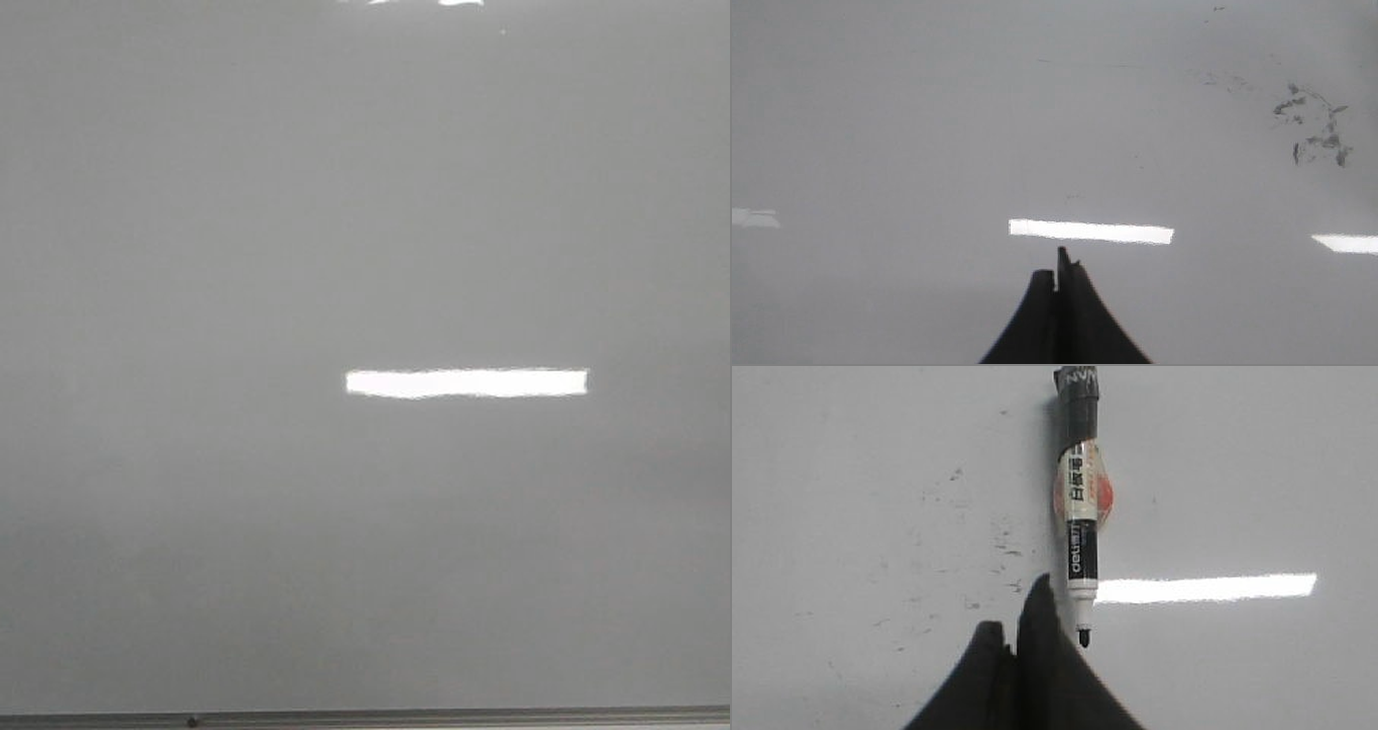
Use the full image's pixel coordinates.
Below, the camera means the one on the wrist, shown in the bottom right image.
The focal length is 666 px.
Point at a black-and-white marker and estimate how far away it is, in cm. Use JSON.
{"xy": [1078, 491], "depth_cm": 31.5}
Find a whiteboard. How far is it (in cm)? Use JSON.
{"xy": [749, 425], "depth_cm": 35.3}
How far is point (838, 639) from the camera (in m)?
0.33
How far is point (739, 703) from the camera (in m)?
0.33
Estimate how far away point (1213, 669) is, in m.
0.32
